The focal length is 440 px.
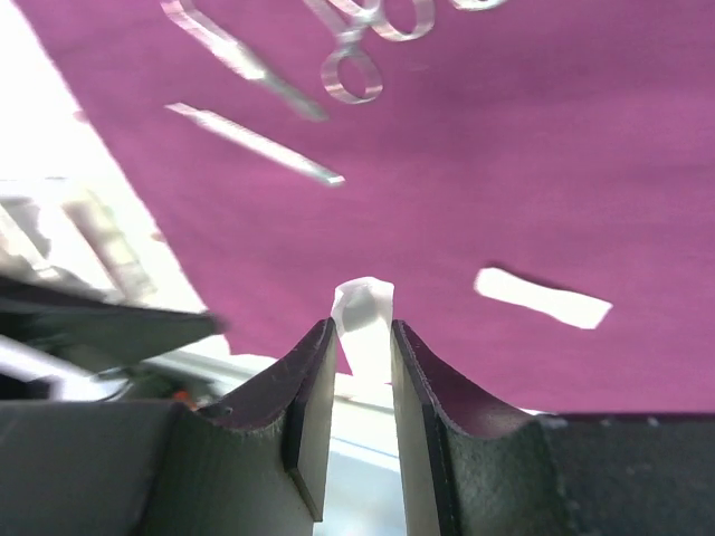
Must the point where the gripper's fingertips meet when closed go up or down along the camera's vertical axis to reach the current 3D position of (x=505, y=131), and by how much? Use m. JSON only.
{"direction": "up", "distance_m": 0.088}

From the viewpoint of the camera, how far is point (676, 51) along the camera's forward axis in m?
0.167

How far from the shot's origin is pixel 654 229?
211mm

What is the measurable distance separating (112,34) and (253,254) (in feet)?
0.565

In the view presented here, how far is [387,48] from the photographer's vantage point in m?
0.212

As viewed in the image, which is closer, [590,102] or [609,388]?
[590,102]

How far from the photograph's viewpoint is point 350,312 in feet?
0.464

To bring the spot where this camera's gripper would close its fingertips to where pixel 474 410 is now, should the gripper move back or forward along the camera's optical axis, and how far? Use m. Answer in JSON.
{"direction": "back", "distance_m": 0.075}

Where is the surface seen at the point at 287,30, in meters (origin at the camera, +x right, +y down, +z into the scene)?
(-0.041, -0.127, 0.227)

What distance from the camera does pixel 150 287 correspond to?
0.454 meters

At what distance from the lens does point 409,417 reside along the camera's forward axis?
0.093 m

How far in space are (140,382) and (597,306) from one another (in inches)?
22.41

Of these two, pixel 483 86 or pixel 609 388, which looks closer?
pixel 483 86

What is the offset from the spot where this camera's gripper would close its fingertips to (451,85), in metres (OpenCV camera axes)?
(0.042, -0.109, 0.061)

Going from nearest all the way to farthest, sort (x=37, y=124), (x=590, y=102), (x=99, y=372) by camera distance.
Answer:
(x=590, y=102)
(x=99, y=372)
(x=37, y=124)

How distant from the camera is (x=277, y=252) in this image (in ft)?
1.118

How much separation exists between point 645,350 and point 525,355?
7.1 cm

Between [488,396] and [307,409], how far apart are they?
0.112ft

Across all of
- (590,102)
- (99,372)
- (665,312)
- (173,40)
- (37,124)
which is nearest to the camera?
(590,102)

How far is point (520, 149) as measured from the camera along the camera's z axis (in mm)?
215

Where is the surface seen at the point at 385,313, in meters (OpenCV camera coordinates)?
(0.006, 0.012, 0.144)

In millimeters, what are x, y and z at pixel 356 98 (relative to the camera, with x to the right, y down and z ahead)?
(-5, -94, 235)

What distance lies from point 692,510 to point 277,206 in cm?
30.0

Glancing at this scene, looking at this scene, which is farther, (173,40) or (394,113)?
(173,40)

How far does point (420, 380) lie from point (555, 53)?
163 mm

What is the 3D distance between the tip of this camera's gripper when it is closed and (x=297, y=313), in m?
0.237

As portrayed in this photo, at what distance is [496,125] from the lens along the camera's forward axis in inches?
8.38
